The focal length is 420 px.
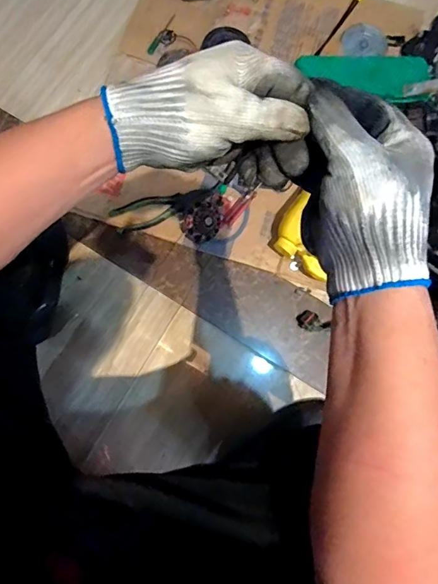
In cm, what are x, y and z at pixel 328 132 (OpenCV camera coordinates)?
(6.8, -10.0, 26.0)

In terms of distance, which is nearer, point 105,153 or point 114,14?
point 105,153

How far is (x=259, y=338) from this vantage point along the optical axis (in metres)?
0.83

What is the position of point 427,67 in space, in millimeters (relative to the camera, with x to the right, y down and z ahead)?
(441, -478, 880)

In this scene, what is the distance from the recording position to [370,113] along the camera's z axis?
270mm

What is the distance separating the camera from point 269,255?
835 mm

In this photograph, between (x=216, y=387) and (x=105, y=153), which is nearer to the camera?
(x=105, y=153)

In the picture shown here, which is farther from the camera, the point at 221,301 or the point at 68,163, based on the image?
the point at 221,301

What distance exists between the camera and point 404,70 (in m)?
0.85

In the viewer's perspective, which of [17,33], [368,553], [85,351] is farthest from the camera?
[17,33]

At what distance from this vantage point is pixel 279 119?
0.27 metres

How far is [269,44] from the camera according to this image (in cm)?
90.1

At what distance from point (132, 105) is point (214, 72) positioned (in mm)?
54

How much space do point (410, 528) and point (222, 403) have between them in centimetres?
57.7

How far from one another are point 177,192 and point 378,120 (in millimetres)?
593

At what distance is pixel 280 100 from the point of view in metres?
0.27

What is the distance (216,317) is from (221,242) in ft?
0.48

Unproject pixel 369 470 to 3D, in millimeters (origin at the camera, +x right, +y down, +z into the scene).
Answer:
(85, 100, 261)

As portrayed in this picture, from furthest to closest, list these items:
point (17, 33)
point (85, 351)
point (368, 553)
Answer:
1. point (17, 33)
2. point (85, 351)
3. point (368, 553)

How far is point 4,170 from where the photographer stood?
24.3cm

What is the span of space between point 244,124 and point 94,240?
0.61 metres

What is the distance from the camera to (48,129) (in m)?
0.25

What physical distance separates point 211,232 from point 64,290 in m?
0.30
